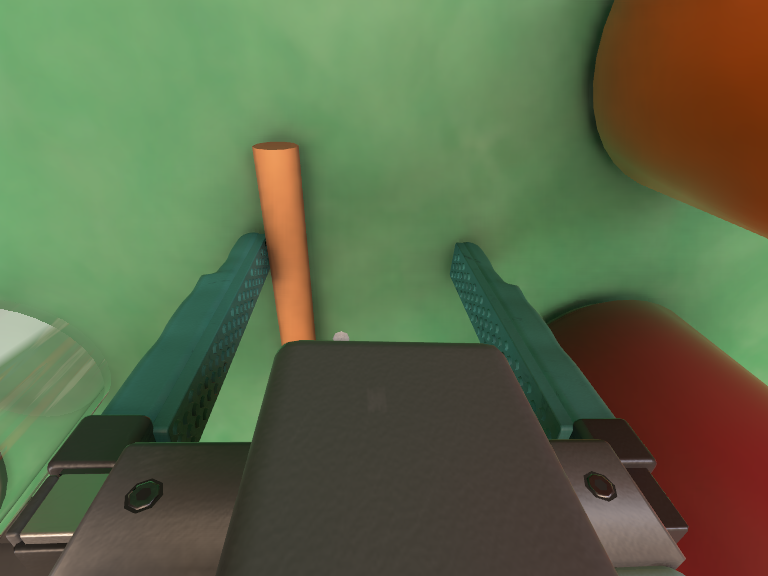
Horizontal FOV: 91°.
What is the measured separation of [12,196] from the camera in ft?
0.475

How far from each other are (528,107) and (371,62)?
0.060 metres

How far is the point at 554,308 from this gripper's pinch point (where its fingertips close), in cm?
10.1

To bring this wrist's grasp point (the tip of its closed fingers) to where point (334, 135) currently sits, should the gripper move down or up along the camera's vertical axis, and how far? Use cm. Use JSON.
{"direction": "up", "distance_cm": 4.3}

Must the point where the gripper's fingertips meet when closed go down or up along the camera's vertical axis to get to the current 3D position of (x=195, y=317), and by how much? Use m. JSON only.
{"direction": "down", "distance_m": 0.023}

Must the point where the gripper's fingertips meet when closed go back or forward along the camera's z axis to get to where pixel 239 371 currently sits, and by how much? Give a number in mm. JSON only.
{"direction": "forward", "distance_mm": 30}

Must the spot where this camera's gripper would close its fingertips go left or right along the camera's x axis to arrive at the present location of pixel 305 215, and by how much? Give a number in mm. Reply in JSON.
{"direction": "left", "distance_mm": 23}

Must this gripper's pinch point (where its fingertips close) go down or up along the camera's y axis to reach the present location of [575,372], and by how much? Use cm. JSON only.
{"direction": "down", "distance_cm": 3.6}

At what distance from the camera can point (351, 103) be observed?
0.448ft

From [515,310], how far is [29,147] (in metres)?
0.180

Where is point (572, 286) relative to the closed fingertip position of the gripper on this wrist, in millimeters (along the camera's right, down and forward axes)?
(101, 14, 16)

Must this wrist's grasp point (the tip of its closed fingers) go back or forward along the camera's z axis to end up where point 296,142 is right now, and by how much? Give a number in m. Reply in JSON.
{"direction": "back", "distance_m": 0.026}

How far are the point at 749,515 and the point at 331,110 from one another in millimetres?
174

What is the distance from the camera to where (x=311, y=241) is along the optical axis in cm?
16.3

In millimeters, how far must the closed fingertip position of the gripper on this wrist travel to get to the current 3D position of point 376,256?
6

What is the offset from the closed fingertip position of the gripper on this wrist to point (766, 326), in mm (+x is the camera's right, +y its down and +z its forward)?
(219, 36, 39)

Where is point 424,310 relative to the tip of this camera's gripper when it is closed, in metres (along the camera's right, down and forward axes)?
(0.029, 0.026, 0.018)

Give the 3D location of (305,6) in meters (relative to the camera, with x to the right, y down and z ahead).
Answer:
(-0.025, -0.090, 0.121)

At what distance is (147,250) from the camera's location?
16.0cm

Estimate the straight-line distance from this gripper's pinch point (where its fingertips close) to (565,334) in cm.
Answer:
9.9
